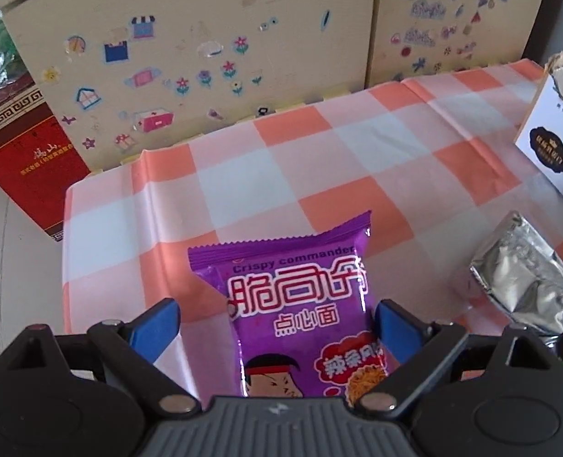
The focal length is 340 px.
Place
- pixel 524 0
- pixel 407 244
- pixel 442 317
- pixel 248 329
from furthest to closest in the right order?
pixel 524 0, pixel 407 244, pixel 442 317, pixel 248 329

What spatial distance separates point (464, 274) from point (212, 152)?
0.196 m

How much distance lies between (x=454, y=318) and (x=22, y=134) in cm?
51.5

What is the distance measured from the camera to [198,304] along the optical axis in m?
0.181

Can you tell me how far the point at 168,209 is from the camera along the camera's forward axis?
22.1 cm

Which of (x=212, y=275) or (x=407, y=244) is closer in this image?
(x=212, y=275)

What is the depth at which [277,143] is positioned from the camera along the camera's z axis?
9.94 inches

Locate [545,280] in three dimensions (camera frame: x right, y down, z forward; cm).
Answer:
(14.1, 2.8, 14.1)

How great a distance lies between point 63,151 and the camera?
41.0 centimetres

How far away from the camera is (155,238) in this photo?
20.7cm

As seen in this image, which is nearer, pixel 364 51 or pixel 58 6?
pixel 58 6

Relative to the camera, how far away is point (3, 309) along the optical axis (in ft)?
1.545

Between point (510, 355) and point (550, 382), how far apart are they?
17 millimetres

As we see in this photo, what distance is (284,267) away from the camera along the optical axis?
15.0cm

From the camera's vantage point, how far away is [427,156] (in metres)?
0.233

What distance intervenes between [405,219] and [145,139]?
8.24 inches

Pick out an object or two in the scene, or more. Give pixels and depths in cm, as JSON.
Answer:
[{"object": "red box", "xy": [21, 158], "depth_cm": 37.7}, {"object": "purple snack packet", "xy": [305, 305], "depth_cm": 14.4}, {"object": "orange-and-white checked cloth", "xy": [374, 172], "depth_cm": 22.8}]

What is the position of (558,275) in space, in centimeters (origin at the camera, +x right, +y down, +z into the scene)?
(15.2, 2.7, 14.0)
